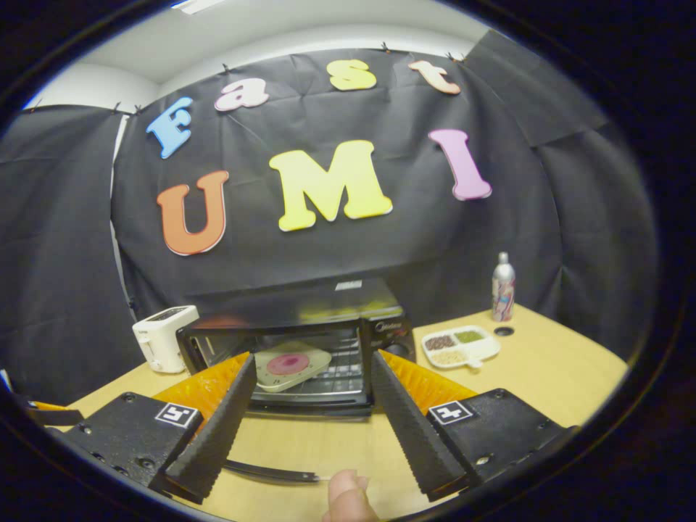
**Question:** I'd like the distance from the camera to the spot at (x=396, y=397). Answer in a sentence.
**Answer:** The distance between the lens and the spot at (x=396, y=397) is 8.9 cm.

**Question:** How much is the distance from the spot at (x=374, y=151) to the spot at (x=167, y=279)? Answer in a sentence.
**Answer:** The spot at (x=167, y=279) lies at a distance from the spot at (x=374, y=151) of about 78.9 cm.

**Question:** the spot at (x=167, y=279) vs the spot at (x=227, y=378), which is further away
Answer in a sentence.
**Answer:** Between the spot at (x=227, y=378) and the spot at (x=167, y=279), the one that lies farther from the camera is the spot at (x=167, y=279).

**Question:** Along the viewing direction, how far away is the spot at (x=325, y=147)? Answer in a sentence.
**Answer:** From the lens, the spot at (x=325, y=147) is about 65.5 cm away.

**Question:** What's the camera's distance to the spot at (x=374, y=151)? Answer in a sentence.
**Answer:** Measured from the camera, the spot at (x=374, y=151) is 66.0 cm away.

